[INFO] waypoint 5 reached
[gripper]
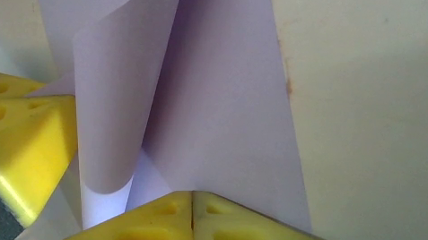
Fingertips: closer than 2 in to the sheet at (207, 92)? Yep
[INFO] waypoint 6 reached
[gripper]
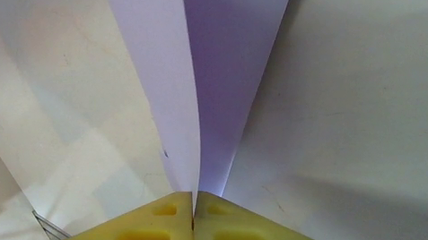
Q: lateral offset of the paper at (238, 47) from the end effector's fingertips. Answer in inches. Right by 0.5 in
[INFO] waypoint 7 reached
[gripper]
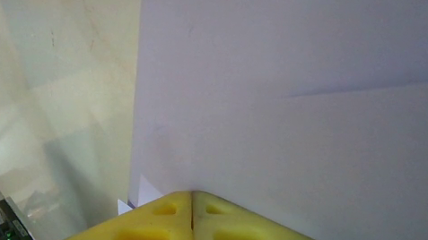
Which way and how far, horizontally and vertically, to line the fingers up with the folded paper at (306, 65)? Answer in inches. Right by 0.7 in, then up by 1.9 in
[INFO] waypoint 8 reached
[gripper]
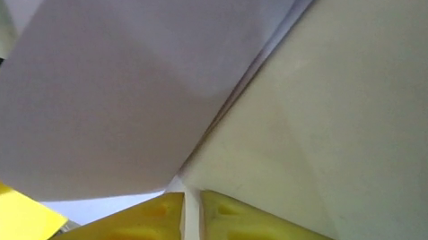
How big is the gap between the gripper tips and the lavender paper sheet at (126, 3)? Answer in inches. 2.3 in
